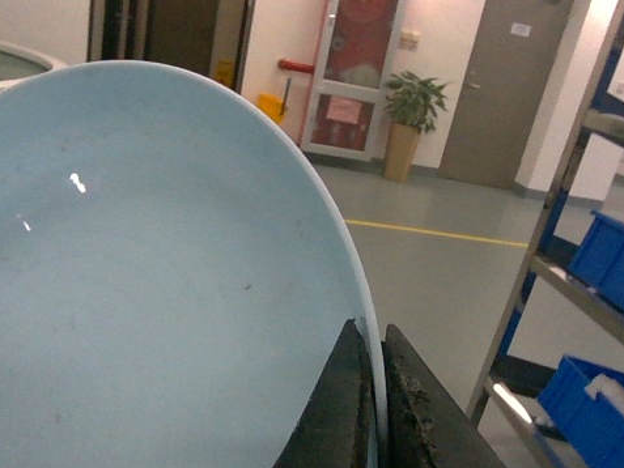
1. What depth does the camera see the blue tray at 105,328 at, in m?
It's about 0.13 metres away.
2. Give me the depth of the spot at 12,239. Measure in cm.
Close to 15 centimetres.
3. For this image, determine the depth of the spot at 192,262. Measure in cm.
It's 13 centimetres away.
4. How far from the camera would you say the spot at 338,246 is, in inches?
Somewhere near 4 inches.
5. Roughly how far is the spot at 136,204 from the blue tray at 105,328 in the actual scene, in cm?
That's roughly 3 centimetres.
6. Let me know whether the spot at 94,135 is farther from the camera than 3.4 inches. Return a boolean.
true
